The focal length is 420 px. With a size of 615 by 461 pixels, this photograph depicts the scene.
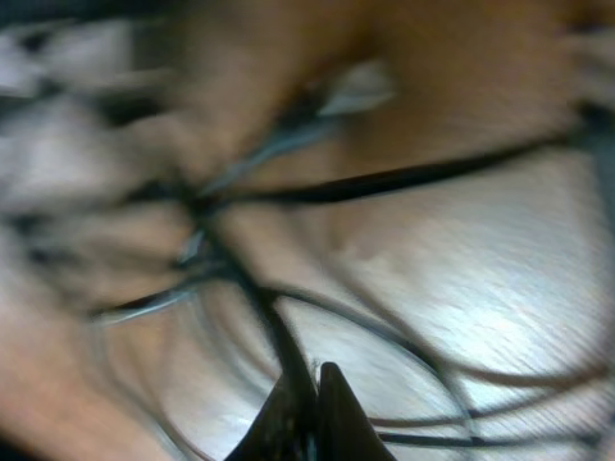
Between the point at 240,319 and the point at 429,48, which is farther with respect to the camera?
the point at 240,319

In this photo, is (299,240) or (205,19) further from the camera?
(299,240)

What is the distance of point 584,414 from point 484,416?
0.087 feet

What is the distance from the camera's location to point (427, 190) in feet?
0.306

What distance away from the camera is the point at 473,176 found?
89 mm

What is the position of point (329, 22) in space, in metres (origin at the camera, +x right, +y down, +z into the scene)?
(0.004, -0.041, 0.082)

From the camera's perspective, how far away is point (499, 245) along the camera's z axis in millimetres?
95

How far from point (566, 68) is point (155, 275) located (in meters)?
0.119

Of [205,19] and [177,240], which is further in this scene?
[177,240]

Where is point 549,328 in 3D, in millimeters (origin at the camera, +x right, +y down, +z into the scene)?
(61, 25, 103)

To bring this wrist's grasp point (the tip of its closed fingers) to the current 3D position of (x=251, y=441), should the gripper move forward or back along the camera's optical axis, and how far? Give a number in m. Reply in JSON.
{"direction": "back", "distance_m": 0.035}

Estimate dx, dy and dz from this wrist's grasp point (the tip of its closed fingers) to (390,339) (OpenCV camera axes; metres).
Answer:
(0.022, -0.003, 0.024)

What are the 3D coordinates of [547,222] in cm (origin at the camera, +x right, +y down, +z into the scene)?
(5.3, -0.2, 8.9)

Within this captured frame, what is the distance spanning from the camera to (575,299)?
0.097 metres

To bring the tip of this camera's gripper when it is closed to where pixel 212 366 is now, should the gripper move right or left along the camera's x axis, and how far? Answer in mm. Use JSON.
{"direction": "left", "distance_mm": 35}

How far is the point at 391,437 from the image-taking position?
14.1 centimetres

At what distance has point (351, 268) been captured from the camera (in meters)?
0.110

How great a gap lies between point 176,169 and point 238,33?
0.127 feet

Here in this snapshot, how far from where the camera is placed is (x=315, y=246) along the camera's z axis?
0.109 m

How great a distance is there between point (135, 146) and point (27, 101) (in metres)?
0.033

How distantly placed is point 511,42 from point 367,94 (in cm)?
2.8

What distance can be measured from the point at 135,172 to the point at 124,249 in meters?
0.028

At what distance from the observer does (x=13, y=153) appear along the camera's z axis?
0.398ft

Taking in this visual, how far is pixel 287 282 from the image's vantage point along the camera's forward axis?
0.118 meters

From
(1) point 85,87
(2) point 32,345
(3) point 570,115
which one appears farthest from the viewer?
(2) point 32,345

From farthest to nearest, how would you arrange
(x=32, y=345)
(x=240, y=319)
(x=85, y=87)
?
(x=32, y=345) > (x=240, y=319) > (x=85, y=87)

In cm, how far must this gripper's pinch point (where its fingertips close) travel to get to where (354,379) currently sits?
4.1
